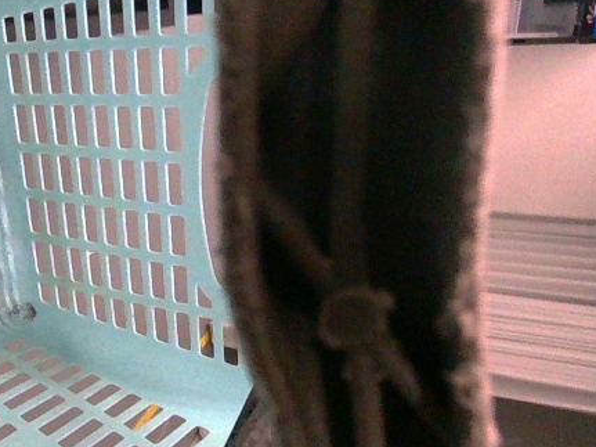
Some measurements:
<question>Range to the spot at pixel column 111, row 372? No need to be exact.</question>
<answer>By my estimate, the spot at pixel column 111, row 372 is 12 in from the camera.</answer>
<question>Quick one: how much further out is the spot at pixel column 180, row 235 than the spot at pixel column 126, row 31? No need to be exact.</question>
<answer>The front-to-back separation from the spot at pixel column 126, row 31 back to the spot at pixel column 180, row 235 is 2 in.</answer>
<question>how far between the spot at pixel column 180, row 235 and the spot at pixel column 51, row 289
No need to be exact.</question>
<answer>A string stretched from the spot at pixel column 180, row 235 to the spot at pixel column 51, row 289 would measure 4 in.</answer>
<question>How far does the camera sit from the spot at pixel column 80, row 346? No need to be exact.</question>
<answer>In this image, the depth of the spot at pixel column 80, row 346 is roughly 12 in.</answer>
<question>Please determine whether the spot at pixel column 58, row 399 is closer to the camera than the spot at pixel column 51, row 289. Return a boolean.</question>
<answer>True</answer>
